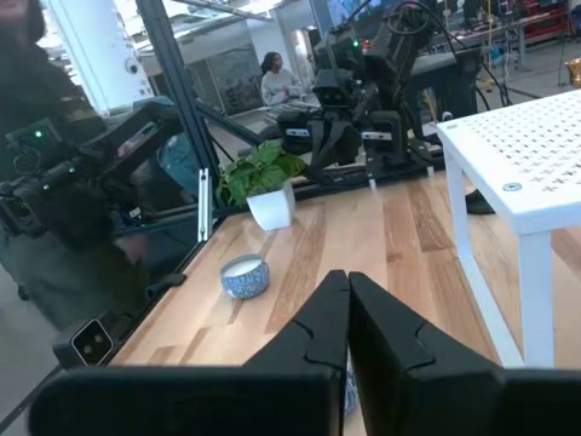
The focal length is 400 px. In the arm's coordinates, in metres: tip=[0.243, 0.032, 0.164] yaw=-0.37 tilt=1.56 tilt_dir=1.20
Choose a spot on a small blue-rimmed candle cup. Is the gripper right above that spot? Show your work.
Small blue-rimmed candle cup: at (246, 271)
Going straight down, the gripper lands: below the picture
Offset right in the picture ≈ -0.129 m
Offset up in the picture ≈ 0.329 m
Picture right, in the arm's axes = (cos(yaw), sin(yaw)) = (cos(-0.37), sin(-0.37)) = (0.932, -0.362)
Picture up, in the arm's axes = (-sin(yaw), cos(yaw)) = (0.362, 0.932)
Move = offset right · picture right + offset up · picture up = -0.129 · (0.932, -0.362) + 0.329 · (0.362, 0.932) = (-0.001, 0.353) m
New position = tip + move = (0.243, 0.032) + (-0.001, 0.353) = (0.242, 0.385) m
Distance to move = √((-0.001)² + 0.353²) = 0.353 m
Lined up (within 0.02 m)? 0.353 ≥ 0.02, so no
